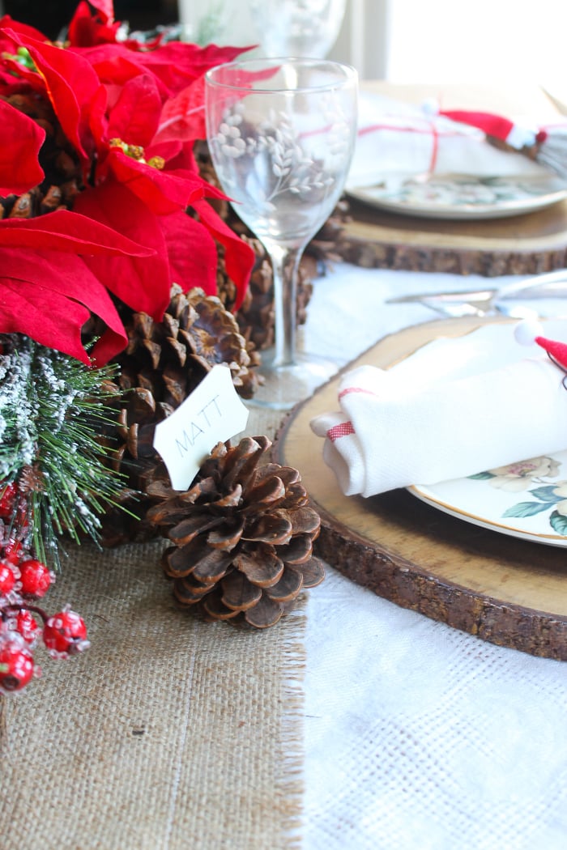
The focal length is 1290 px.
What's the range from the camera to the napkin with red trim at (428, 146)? 84.0cm
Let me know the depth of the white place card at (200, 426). 50.0cm
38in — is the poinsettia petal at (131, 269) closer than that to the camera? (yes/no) yes
